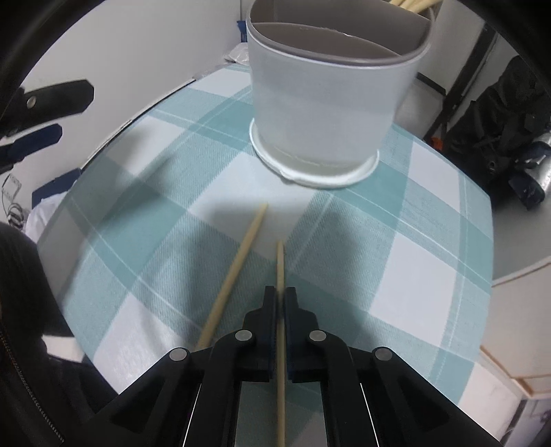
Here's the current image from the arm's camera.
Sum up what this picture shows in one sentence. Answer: A dark gripper reaches over a blue and white checked surface with thin wooden sticks and a light grey container on it.
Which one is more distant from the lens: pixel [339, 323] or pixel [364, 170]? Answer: pixel [364, 170]
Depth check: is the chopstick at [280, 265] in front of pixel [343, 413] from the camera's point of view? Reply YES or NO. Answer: NO
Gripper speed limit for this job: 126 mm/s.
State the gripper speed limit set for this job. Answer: 126 mm/s
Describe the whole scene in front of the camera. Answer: A round table or stool top with a pale blue and white checked pattern holds a light grey cup-like container with a white rim around its base. Two thin wooden sticks are in front of the container, one of them between the dark gripper fingers, and the ends of more sticks show at the container's top. Dark items and pale surfaces surround the table.
